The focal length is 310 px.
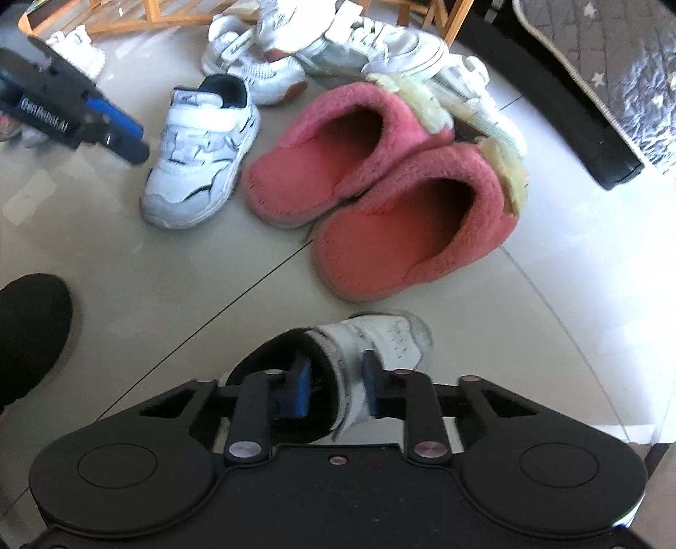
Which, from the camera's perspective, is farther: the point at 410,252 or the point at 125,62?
the point at 125,62

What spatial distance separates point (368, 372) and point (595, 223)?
42.1 centimetres

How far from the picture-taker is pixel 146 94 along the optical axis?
290 millimetres

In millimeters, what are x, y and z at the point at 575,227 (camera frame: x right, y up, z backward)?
(292, 72, -312)

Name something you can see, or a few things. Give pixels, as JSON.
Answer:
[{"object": "scuffed white leather sneaker", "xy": [380, 338]}]

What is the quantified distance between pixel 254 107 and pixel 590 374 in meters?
0.429

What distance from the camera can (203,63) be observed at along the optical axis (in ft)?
0.966

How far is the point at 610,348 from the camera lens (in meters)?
0.263

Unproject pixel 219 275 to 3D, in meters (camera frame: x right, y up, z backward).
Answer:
(-0.094, 0.007, -0.231)

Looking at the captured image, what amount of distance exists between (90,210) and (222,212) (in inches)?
5.86

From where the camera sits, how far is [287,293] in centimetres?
23.3

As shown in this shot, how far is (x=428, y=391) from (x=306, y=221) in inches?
7.23

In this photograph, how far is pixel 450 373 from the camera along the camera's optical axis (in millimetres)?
231

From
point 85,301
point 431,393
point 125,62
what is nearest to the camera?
point 431,393

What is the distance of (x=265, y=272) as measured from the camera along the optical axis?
0.237 meters

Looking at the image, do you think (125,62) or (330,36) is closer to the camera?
(330,36)

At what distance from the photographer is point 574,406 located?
23.5 centimetres

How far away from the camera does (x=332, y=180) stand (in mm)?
242
